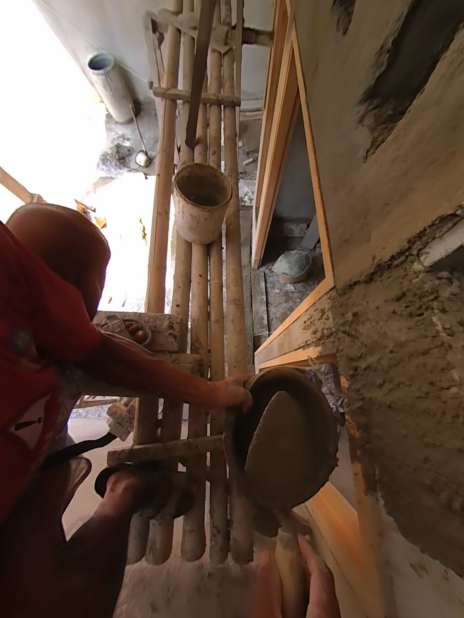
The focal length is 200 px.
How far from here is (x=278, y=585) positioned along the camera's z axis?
0.658 feet

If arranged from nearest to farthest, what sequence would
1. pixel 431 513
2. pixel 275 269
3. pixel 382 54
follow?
pixel 431 513
pixel 382 54
pixel 275 269

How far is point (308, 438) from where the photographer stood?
1.260ft

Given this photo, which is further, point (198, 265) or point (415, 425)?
point (198, 265)

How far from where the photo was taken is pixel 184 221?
708mm

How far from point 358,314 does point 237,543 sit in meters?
0.670

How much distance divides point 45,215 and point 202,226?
18.83 inches

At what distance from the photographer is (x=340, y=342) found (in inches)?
18.52

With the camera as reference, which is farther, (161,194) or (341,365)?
(161,194)

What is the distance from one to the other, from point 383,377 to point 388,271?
181 mm

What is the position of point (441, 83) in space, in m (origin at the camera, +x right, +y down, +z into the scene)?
(0.263, -0.282, 0.255)

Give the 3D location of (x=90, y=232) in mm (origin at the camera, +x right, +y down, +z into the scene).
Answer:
(-220, -119, 316)

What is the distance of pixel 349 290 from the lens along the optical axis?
1.489 feet

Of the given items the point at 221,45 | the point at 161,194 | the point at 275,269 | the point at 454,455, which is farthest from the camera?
the point at 275,269

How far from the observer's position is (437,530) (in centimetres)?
25.4

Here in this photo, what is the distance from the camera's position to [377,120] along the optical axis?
1.307ft

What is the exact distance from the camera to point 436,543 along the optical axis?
25.6cm

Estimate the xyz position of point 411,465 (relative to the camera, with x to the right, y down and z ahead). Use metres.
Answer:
(0.255, 0.223, 0.289)

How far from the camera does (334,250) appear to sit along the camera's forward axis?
1.685 feet

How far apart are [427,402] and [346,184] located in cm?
45.7

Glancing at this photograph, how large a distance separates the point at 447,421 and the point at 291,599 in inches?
9.97

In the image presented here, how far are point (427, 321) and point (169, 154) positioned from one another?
1256 mm

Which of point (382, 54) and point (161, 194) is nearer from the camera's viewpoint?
point (382, 54)
